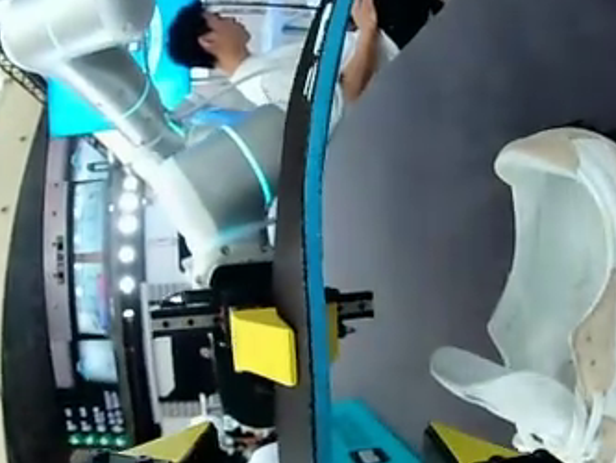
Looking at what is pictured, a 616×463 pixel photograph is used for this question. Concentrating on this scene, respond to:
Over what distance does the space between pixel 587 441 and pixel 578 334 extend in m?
0.061

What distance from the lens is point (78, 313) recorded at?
5.629 meters

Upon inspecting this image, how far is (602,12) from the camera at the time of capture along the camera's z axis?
8.29 inches

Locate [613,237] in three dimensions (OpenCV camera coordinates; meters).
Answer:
(0.152, -0.002, 0.152)

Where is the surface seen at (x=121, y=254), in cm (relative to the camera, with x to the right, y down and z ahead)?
(-305.8, 31.0, 589.6)

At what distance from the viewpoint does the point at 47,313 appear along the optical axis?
544.0 cm

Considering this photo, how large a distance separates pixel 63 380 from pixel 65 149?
3926mm

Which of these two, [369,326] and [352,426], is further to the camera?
[369,326]

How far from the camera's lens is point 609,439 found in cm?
14.0

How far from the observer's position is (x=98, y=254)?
579.9cm

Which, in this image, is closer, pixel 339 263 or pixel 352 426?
pixel 352 426

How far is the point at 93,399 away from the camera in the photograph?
18.136ft

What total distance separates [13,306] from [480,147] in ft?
21.608

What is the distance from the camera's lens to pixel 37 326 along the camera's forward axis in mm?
5188

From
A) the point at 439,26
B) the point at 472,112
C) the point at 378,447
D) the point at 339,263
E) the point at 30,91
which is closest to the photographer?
the point at 472,112

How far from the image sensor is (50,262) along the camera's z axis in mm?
5542

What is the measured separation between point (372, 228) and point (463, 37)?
39.8cm

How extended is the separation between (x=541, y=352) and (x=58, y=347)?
706.6cm

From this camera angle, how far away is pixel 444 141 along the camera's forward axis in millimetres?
474

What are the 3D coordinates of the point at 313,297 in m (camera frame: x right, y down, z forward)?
(0.002, 0.021, 0.122)

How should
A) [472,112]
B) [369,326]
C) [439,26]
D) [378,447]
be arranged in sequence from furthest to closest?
[369,326]
[378,447]
[439,26]
[472,112]

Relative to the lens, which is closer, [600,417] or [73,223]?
[600,417]

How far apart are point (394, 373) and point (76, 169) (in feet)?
21.770
